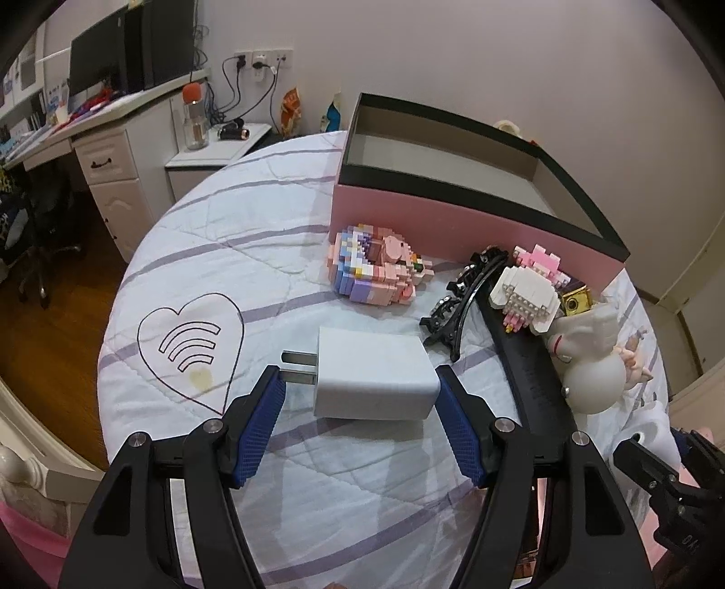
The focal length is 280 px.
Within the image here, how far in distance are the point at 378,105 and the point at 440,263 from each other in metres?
0.252

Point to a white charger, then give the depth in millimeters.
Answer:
(371, 378), 101 millimeters

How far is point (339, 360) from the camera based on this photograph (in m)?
0.106

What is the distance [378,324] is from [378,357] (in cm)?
4.5

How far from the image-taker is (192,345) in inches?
5.02

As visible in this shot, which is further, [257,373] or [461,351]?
[461,351]

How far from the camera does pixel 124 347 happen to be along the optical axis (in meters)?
0.117

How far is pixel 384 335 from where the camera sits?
0.124m

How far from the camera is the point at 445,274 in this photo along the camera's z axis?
18.8 cm

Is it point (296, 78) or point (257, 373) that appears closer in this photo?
point (257, 373)

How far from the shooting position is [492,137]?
12.40 inches

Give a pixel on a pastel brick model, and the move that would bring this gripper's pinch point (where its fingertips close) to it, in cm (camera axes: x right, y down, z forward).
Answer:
(375, 267), offset (1.1, -5.2, 2.3)

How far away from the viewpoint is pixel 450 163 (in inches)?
12.06

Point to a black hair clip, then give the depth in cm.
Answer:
[458, 299], 16.3 cm

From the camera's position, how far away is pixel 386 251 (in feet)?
0.519

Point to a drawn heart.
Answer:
(190,345)

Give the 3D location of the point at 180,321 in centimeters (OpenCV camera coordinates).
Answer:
(-9.8, 1.3, 13.4)

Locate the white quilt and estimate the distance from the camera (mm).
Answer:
[217,227], 182 mm

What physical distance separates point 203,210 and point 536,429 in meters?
0.274

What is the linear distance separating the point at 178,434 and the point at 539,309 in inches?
8.00

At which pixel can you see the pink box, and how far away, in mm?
(435, 218), 171 mm

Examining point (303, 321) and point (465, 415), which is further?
point (303, 321)

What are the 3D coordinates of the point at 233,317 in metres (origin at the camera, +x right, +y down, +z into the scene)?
(-0.067, 0.011, 0.142)
